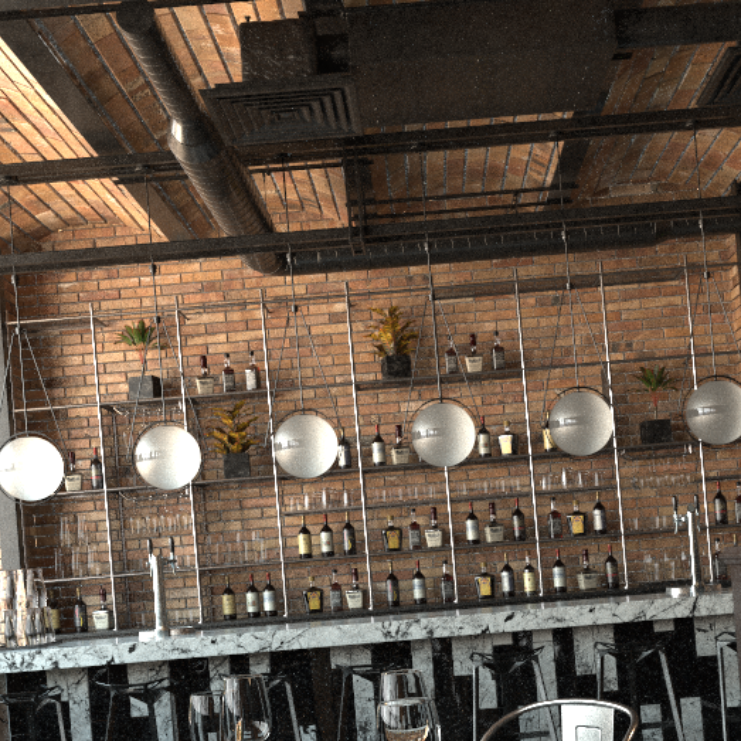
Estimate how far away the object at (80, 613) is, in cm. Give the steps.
Endpoints: (80, 588), (79, 632)
Actual size ≈ 29.4 cm
Size in the image = √((80 − 79)² + (632 − 588)²) = 44 px
Focal length ≈ 1260 px
Depth = focal length × actual size / size in the image = 1260 × 29.4 / 44 = 841.9 cm
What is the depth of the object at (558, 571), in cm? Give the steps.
Endpoints: (558, 549), (562, 593)
Actual size ≈ 29.9 cm
Size in the image = √((562 − 558)² + (593 − 549)²) = 44 px
Depth = focal length × actual size / size in the image = 1260 × 29.9 / 44 = 856.2 cm
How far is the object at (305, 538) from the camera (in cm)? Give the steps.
Endpoints: (303, 517), (304, 559)
Actual size ≈ 27.8 cm
Size in the image = √((304 − 303)² + (559 − 517)²) = 42 px
Depth = focal length × actual size / size in the image = 1260 × 27.8 / 42 = 834.0 cm
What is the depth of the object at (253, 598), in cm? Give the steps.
Endpoints: (250, 574), (254, 618)
Actual size ≈ 29.8 cm
Size in the image = √((254 − 250)² + (618 − 574)²) = 44 px
Depth = focal length × actual size / size in the image = 1260 × 29.8 / 44 = 853.4 cm
